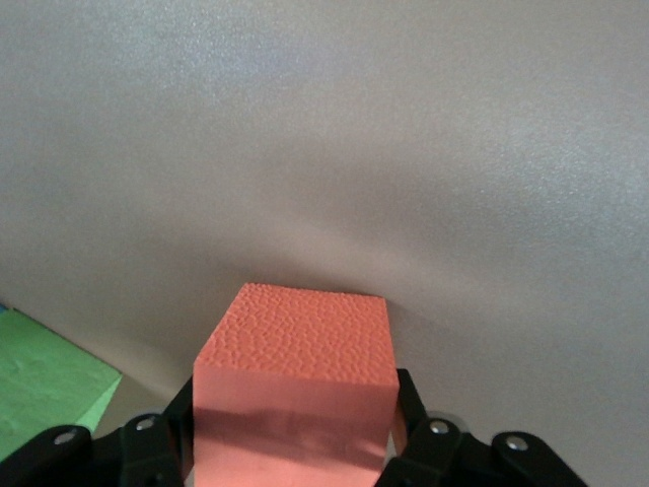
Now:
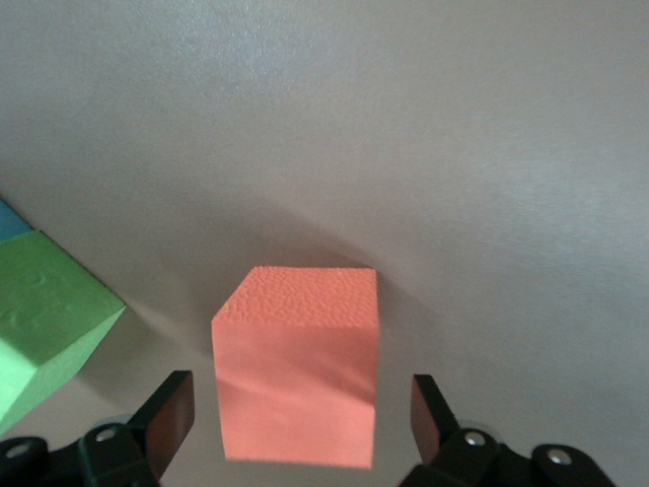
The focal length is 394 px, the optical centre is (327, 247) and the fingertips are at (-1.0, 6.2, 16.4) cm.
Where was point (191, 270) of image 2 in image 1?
[184, 325]
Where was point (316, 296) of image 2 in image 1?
[321, 333]
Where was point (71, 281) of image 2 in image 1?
[55, 361]
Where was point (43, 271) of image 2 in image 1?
[20, 357]
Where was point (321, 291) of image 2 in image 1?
[326, 326]
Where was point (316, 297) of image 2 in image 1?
[321, 335]
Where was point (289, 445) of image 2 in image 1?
out of view
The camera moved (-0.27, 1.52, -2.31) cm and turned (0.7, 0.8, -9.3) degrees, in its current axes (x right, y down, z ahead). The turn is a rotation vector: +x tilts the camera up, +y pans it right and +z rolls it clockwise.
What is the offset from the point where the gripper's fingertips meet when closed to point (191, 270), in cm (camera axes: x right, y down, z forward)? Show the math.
Match in image 1: (184, 325)
Lens distortion: small
Without the rotation = (184, 325) rotated by (-0.7, -0.8, 9.3) degrees = (166, 306)
Disparity in y = 306 - 270 = 36 px
Pixels from centre = 306 - 247 = 59 px
Depth = (focal length * move down - pixels from centre * move ahead) / disparity = (394 * 1.52 - 59 * (-2.31)) / 36 = (598.88 - (-136.29)) / 36 = 735.17 / 36 = 20.4 cm
Right of the camera = (x - centre x) * depth / focal length = (191 - 327) * 20.4 / 394 = -7.0 cm
Down from the camera = (y - centre y) * depth / focal length = (270 - 247) * 20.4 / 394 = 1.2 cm
From the fingertips = (right, down, depth) - fingertips = (-7.0, 1.2, 20.4) - (-1.0, 6.2, 16.4) = (-6.0, -5.0, 4.0) cm
Between the fingers? no
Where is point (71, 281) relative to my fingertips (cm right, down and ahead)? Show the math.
Match in image 1: (55, 361)
Lens distortion: small
Without the rotation = (55, 361) rotated by (-0.7, -0.8, 9.3) degrees = (30, 321)
Disparity in x = 30 - 71 = -41 px
Pixels from centre = 30 - 327 = -297 px
Depth = (focal length * move right - pixels from centre * move ahead) / disparity = (394 * (-0.27) - (-297) * (-2.31)) / (-41) = (-106.38 - 686.07) / (-41) = -792.45 / (-41) = 19.3 cm
Right of the camera ≈ -12.7 cm
Down from the camera ≈ 1.7 cm
From the fingertips = (right, down, depth) - fingertips = (-12.7, 1.7, 19.3) - (-1.0, 6.2, 16.4) = (-11.7, -4.5, 2.9) cm
Between the fingers? no
